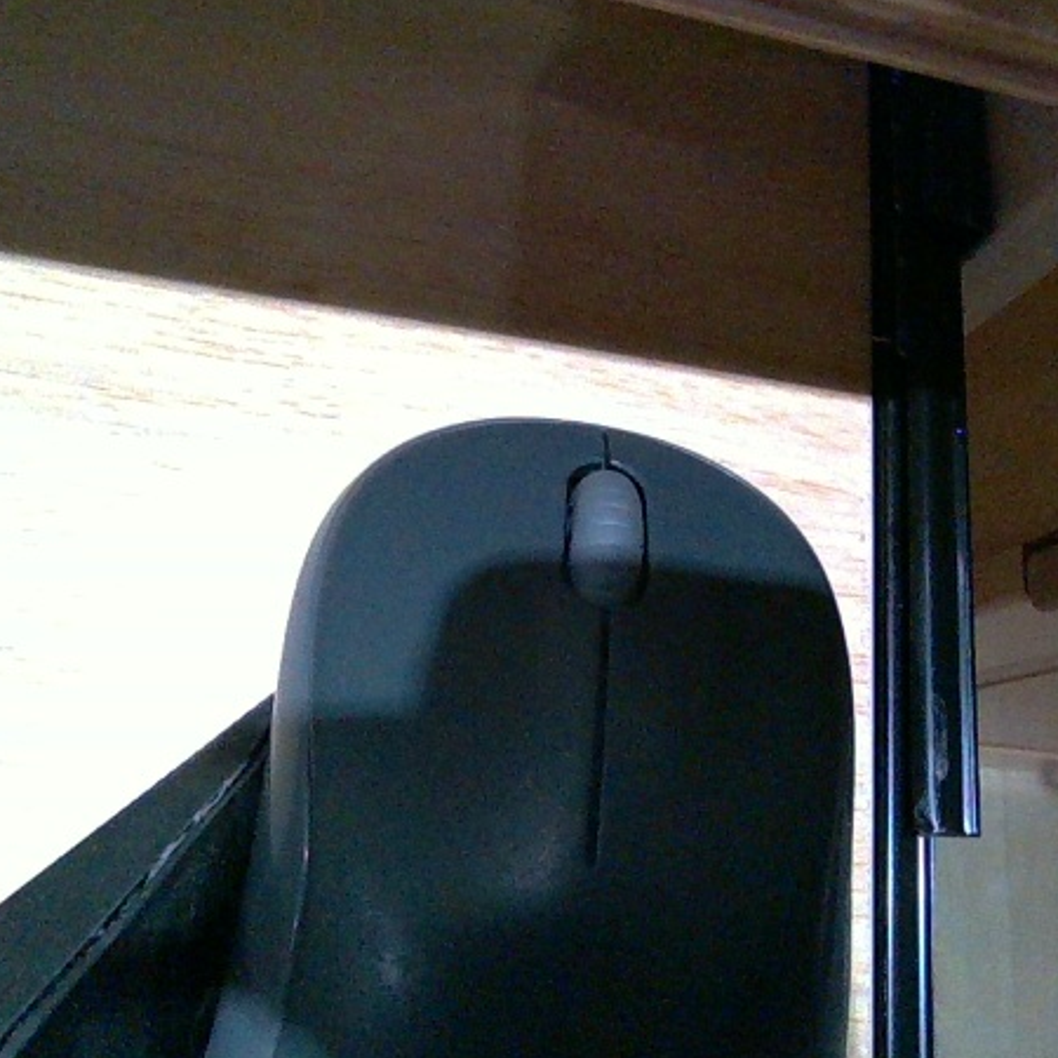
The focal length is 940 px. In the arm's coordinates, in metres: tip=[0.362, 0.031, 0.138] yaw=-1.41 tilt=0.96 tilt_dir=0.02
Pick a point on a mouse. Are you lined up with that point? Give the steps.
Mouse: pixel (563, 812)
Spot straight below the gripper: (683, 726)
Error right in the image ≈ -0.015 m
Error up in the image ≈ -0.011 m
Image right, in the arm's axes = (cos(yaw), sin(yaw)) = (cos(-1.41), sin(-1.41)) = (0.160, -0.987)
Image up, in the arm's axes = (-sin(yaw), cos(yaw)) = (0.987, 0.160)
Move = error right · image right + error up · image up = -0.015 · (0.160, -0.987) + (-0.011) · (0.987, 0.160) = (-0.013, 0.013) m
New position = tip + move = (0.362, 0.031) + (-0.013, 0.013) = (0.349, 0.044) m
Distance to move = √((-0.013)² + 0.013²) = 0.018 m
Lined up (within 0.02 m)? 0.018 < 0.02, so yes
